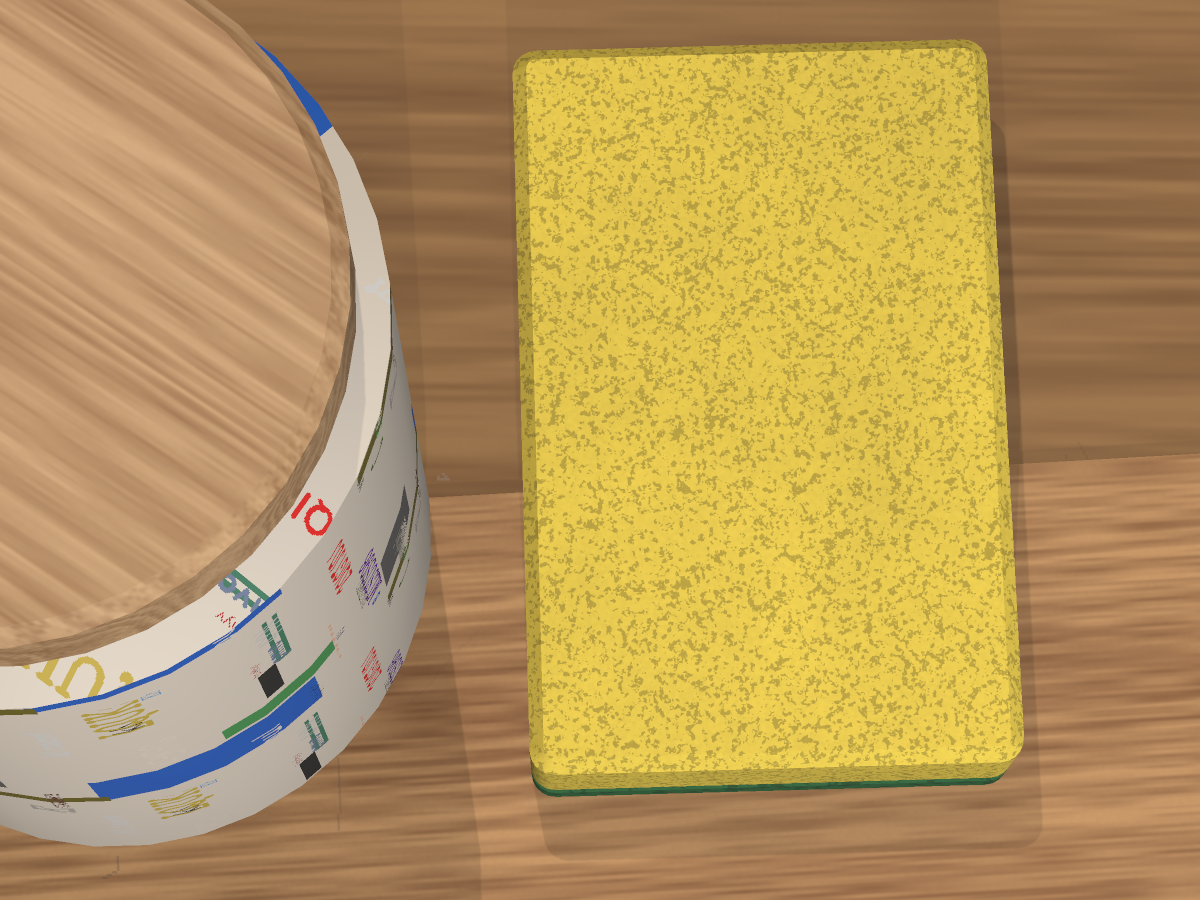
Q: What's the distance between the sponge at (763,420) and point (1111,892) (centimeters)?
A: 8.5
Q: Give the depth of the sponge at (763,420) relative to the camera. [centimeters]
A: 54.5
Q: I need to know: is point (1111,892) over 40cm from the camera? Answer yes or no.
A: yes
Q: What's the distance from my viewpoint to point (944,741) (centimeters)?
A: 53.4
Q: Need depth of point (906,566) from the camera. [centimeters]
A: 54.0
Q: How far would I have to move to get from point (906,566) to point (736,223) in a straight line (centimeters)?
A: 5.5
